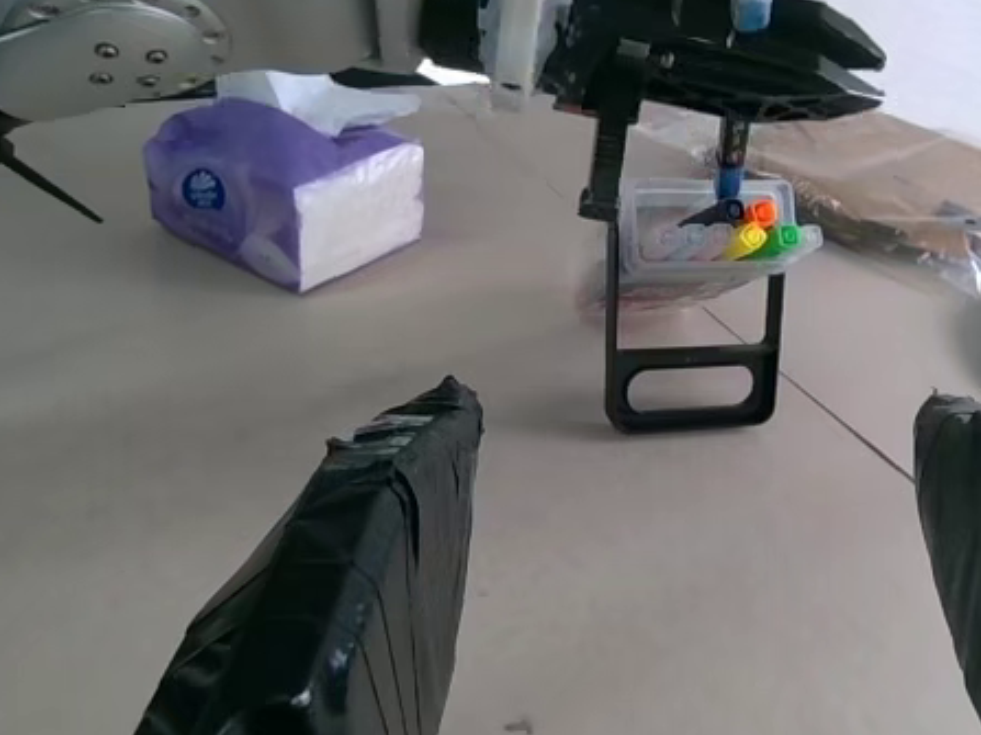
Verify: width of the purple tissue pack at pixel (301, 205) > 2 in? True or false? True
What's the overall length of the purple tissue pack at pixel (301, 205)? 13.9 cm
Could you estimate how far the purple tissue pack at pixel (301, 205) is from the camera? 39.8 cm
